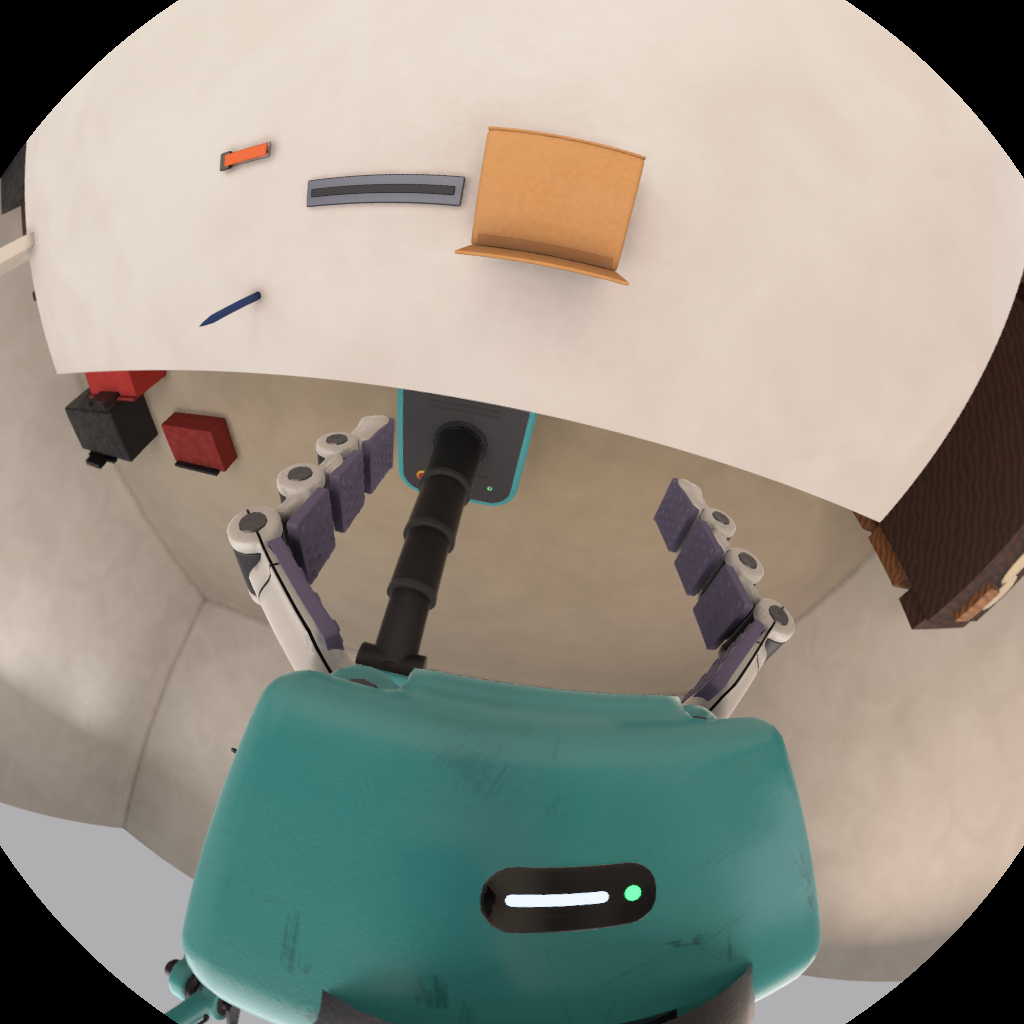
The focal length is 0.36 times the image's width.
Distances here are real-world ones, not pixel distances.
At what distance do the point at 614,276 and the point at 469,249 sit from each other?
13.7cm

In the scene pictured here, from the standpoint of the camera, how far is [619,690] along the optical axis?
3.688 meters

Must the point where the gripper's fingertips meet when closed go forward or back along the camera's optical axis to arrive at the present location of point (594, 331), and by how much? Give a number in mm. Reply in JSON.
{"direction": "forward", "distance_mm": 338}

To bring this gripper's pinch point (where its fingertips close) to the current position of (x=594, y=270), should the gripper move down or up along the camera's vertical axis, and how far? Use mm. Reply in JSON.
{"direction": "up", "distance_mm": 211}

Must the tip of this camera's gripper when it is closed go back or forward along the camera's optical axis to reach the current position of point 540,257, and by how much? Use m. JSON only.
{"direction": "forward", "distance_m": 0.149}

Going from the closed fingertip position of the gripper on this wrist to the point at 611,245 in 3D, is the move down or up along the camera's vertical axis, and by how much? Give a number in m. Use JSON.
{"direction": "up", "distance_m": 0.260}

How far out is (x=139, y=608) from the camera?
7.412 feet

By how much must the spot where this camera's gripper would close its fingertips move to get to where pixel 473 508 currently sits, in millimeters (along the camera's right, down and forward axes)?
(-201, 0, 1682)

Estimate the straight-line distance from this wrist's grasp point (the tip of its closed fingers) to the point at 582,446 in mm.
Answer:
1413

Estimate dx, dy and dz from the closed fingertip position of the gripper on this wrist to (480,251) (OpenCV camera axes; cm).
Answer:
(-3.7, -21.8, 12.7)

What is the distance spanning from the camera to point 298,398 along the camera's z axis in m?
1.429

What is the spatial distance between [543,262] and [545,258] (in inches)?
1.39

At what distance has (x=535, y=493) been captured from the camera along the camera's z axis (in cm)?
172.2

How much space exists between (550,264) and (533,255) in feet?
0.156

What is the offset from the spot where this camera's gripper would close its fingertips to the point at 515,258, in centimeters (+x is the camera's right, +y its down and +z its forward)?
(-0.6, -20.6, 12.3)

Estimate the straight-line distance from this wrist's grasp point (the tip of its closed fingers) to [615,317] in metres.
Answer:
0.436

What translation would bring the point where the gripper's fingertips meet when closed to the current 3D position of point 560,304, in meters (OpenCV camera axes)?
(0.060, -0.277, 0.314)

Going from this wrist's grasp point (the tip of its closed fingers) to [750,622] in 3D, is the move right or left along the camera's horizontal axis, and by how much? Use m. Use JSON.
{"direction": "right", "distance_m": 0.061}

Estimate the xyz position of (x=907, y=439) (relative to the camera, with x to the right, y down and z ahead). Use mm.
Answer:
(910, -167, 481)

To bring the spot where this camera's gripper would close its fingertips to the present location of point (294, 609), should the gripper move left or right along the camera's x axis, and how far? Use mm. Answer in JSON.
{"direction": "left", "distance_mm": 51}
